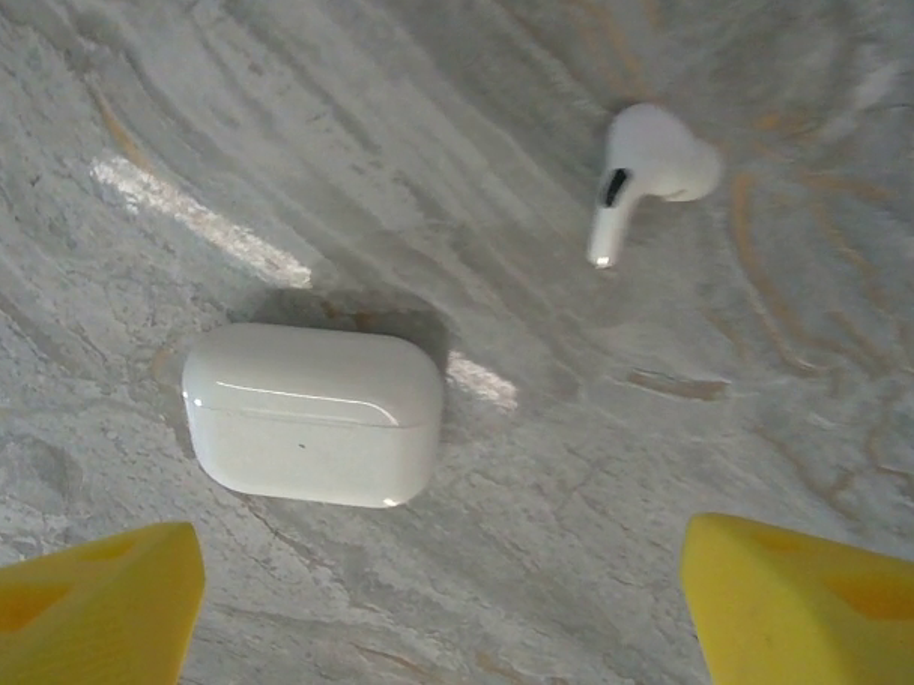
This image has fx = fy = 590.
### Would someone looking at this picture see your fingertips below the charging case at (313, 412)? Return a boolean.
True.

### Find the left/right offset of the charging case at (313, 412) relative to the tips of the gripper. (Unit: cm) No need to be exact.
Left by 3 cm.

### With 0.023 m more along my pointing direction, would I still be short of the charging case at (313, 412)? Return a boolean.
True

